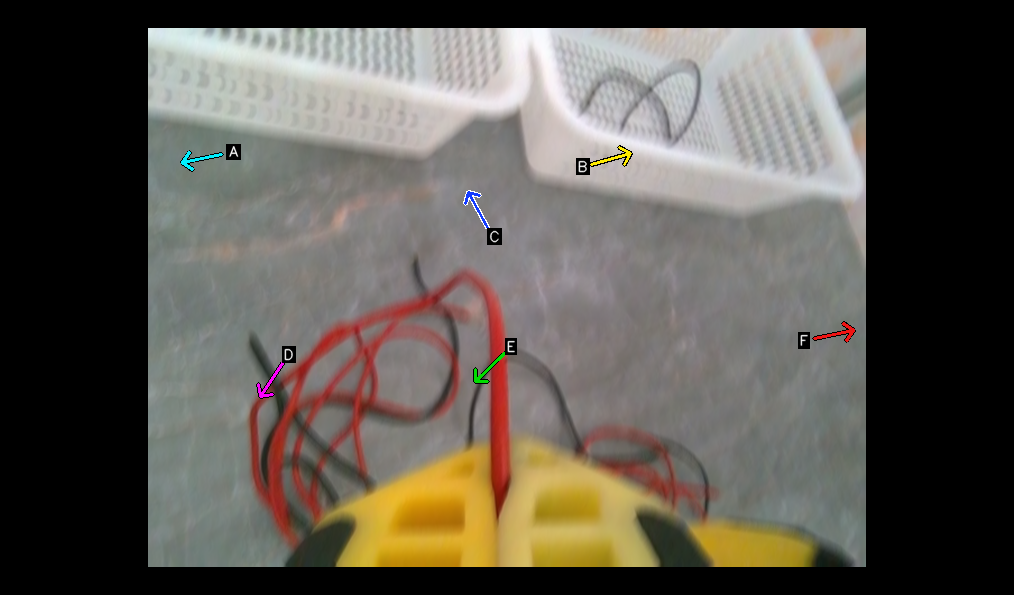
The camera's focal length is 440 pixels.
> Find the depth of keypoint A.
The depth of keypoint A is 27.7 centimeters.
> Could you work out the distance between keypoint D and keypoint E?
A straight line from keypoint D to keypoint E would be 13.2 centimeters long.
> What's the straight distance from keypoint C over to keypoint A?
Keypoint C and keypoint A sit about 19.3 centimeters from each other.
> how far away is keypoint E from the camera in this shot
Seen from the camera, keypoint E lies at a depth of 30.8 centimeters.
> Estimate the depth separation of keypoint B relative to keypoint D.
From the viewpoint, keypoint B is farther than keypoint D by approximately 5.0 centimeters.
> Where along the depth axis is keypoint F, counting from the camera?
Keypoint F is at a depth of 51.5 centimeters.
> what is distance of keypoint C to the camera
Keypoint C sits 35.7 centimeters from the camera.
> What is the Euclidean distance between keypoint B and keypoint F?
Between keypoint B and keypoint F, the distance is 41.4 centimeters.
